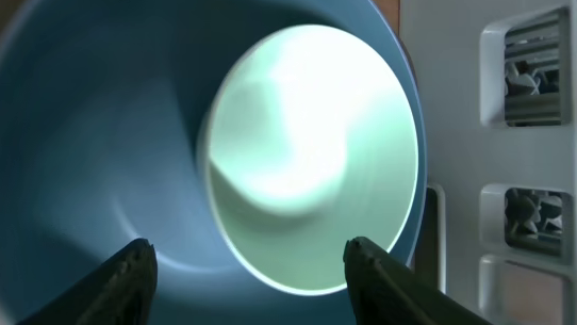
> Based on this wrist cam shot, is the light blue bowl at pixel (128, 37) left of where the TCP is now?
yes
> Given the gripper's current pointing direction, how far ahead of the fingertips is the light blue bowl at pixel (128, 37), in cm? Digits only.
8
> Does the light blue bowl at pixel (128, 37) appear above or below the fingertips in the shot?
above
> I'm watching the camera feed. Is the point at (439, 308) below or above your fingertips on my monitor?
below
